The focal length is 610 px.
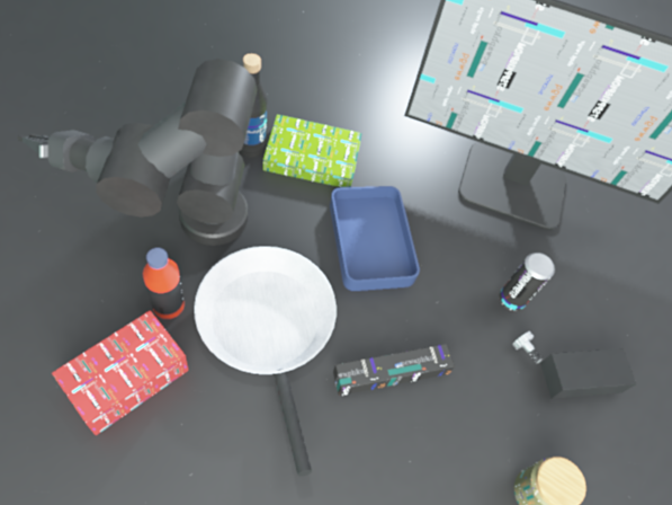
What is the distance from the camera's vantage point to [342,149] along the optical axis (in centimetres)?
126.3

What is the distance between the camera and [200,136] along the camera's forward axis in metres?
0.900

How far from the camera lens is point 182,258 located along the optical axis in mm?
1121

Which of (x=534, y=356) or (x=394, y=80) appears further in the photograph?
(x=394, y=80)

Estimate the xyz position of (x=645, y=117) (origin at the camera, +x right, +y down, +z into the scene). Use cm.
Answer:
(54.3, -23.6, 107.1)

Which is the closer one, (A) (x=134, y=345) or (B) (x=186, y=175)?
(A) (x=134, y=345)

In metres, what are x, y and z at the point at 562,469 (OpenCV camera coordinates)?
(0.341, 0.327, 0.915)

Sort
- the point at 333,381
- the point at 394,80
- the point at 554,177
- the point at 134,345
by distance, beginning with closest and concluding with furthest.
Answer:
the point at 134,345 < the point at 333,381 < the point at 554,177 < the point at 394,80

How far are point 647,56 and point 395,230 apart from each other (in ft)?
1.711

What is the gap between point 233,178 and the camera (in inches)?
41.64

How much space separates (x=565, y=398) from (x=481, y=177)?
485 mm

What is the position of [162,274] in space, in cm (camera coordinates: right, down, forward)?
(-26.8, 3.4, 94.6)

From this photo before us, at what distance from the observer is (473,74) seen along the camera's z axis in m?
1.115

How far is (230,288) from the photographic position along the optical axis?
43.26 inches

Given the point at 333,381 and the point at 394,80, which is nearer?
the point at 333,381

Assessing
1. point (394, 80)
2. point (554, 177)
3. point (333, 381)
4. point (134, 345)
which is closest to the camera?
point (134, 345)

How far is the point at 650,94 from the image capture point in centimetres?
103.1

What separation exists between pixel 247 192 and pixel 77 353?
1.424ft

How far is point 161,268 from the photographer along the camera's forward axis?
94.0 cm

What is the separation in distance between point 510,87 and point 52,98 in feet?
3.020

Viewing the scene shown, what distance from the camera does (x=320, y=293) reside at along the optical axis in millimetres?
1096

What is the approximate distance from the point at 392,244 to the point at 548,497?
20.63 inches

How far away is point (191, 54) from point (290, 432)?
898 millimetres
